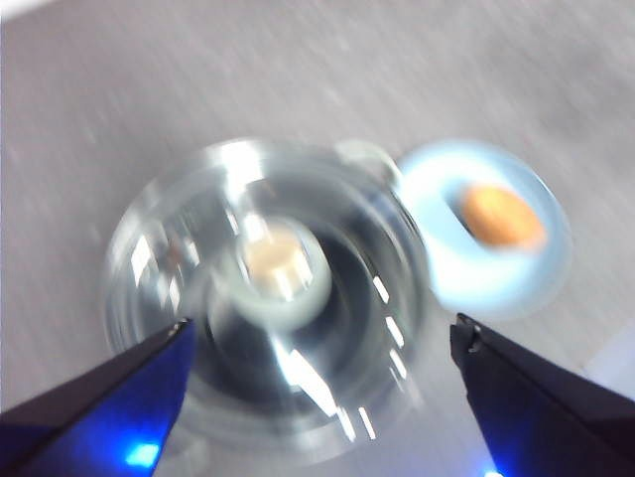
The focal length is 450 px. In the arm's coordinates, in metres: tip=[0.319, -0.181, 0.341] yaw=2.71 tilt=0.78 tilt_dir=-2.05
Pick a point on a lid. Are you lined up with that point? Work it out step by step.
Lid: pixel (267, 297)
Going straight down, the gripper lands at: (312, 409)
Error right in the image ≈ -0.032 m
Error up in the image ≈ 0.057 m
Image right, in the arm's axes = (cos(yaw), sin(yaw)) = (cos(2.71), sin(2.71)) = (-0.908, 0.418)
Image up, in the arm's axes = (-sin(yaw), cos(yaw)) = (-0.418, -0.908)
Move = error right * image right + error up * image up = -0.032 * (-0.908, 0.418) + 0.057 * (-0.418, -0.908) = (0.005, -0.065) m
New position = tip + move = (0.319, -0.181) + (0.005, -0.065) = (0.324, -0.246) m
Length of the move = sqrt(0.005^2 + (-0.065)^2) = 0.065 m
Lined up (within 0.02 m)? 0.065 >= 0.02, so no
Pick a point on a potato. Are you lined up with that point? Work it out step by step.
Potato: pixel (504, 215)
Going straight down, the gripper lands at: (312, 409)
Error right in the image ≈ 0.196 m
Error up in the image ≈ 0.182 m
Image right, in the arm's axes = (cos(yaw), sin(yaw)) = (cos(2.71), sin(2.71)) = (-0.908, 0.418)
Image up, in the arm's axes = (-sin(yaw), cos(yaw)) = (-0.418, -0.908)
Move = error right * image right + error up * image up = 0.196 * (-0.908, 0.418) + 0.182 * (-0.418, -0.908) = (-0.254, -0.083) m
New position = tip + move = (0.319, -0.181) + (-0.254, -0.083) = (0.065, -0.264) m
Length of the move = sqrt((-0.254)^2 + (-0.083)^2) = 0.267 m
Lined up (within 0.02 m)? 0.267 >= 0.02, so no
